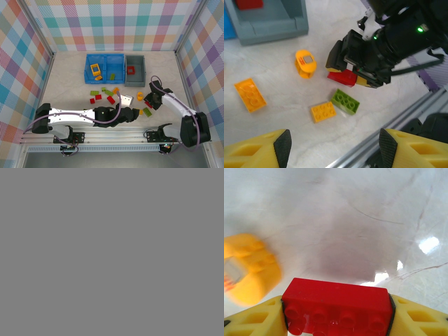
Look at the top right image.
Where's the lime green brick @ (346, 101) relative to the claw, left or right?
Right.
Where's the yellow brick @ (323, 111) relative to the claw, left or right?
Left.
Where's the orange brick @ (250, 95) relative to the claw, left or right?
Left.
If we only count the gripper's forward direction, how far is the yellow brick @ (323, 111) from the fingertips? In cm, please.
Around 17 cm.
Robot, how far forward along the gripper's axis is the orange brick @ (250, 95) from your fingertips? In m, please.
Around 0.15 m.
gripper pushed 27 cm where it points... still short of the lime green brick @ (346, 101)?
No.
